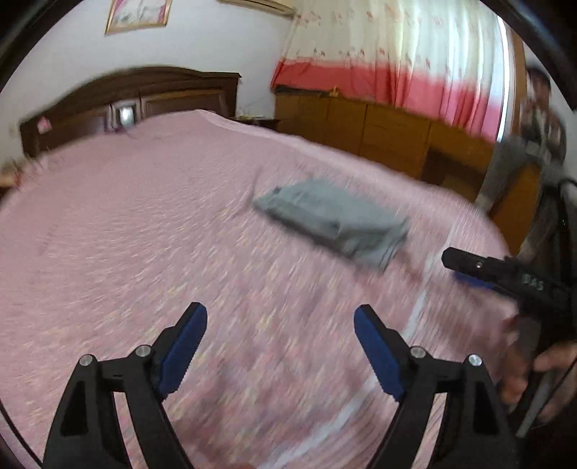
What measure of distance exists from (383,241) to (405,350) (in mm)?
229

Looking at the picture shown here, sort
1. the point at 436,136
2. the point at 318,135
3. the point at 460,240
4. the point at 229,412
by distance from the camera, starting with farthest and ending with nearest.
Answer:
1. the point at 318,135
2. the point at 436,136
3. the point at 460,240
4. the point at 229,412

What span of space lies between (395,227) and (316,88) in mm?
2250

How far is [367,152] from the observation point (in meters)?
1.689

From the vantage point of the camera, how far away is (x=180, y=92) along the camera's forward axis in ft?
4.748

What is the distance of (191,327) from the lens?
0.292 feet

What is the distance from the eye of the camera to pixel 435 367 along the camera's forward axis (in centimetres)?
5.6

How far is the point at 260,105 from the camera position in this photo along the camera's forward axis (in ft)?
7.176

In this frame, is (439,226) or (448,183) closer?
(439,226)

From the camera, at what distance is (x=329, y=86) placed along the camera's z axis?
5.887 feet

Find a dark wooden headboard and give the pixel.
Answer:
(126,94)

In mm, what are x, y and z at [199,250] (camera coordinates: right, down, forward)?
(-97, 7, 252)

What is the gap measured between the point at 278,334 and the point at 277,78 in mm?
2775

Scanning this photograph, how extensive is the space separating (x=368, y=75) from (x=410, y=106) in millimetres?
510

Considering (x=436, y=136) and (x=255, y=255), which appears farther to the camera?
(x=436, y=136)

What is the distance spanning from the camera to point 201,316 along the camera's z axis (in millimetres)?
102

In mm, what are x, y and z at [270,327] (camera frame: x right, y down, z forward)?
(-9, 71, 180)

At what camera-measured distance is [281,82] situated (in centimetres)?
205.7

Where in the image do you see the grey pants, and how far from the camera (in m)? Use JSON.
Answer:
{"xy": [333, 222], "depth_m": 0.290}
